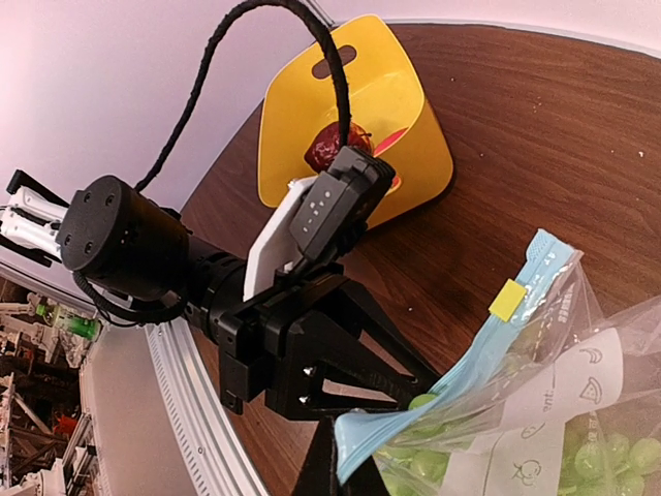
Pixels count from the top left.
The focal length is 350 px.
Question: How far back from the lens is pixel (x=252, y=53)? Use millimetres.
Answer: Looks like 781 mm.

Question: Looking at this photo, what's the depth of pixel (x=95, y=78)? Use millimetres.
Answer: Roughly 592 mm from the viewpoint.

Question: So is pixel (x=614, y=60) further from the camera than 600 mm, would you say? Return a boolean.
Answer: false

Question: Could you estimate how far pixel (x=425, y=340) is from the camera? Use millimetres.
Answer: 320 mm or so.

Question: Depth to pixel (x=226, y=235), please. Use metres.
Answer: The camera is 0.619 m from pixel (x=226, y=235).

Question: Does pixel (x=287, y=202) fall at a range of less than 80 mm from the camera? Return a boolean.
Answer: false

